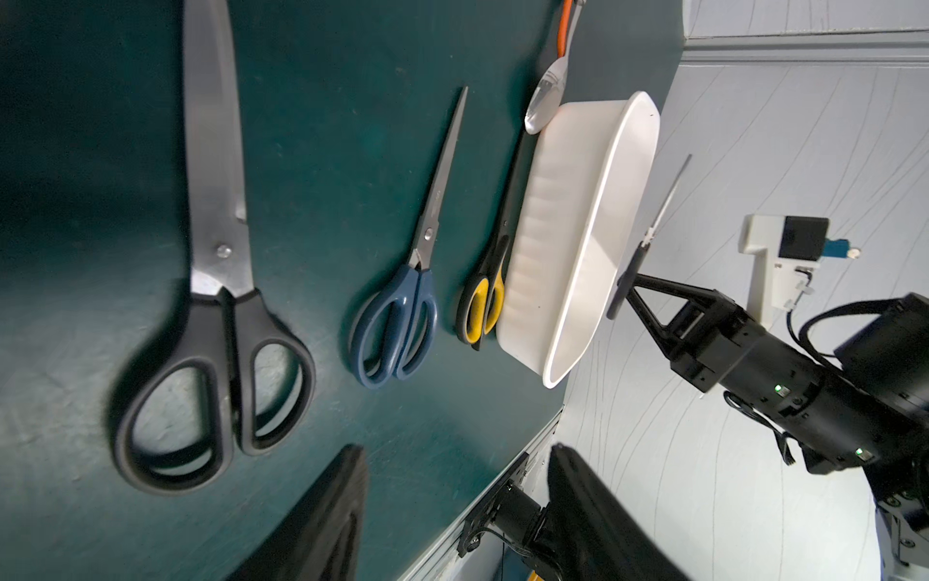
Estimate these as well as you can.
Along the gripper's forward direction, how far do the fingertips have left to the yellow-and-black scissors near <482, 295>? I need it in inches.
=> About 6.4 inches, forward only.
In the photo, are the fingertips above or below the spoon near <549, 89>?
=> In the photo, the fingertips are below the spoon near <549, 89>.
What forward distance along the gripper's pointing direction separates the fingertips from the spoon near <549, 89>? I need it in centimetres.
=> Looks like 20.4 centimetres.
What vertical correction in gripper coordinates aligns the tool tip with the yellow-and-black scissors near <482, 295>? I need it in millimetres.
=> The gripper should go 37 millimetres down.
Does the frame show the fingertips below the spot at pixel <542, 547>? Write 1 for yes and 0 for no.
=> 0.
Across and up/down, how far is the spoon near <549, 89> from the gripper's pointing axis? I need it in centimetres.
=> You'd move 6.4 centimetres to the right and 9.8 centimetres up.
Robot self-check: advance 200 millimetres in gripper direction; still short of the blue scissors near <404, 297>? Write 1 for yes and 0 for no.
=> 0
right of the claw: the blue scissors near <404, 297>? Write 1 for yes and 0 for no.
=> 0
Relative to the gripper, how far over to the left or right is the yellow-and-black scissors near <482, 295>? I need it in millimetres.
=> 17 millimetres to the right, more or less.
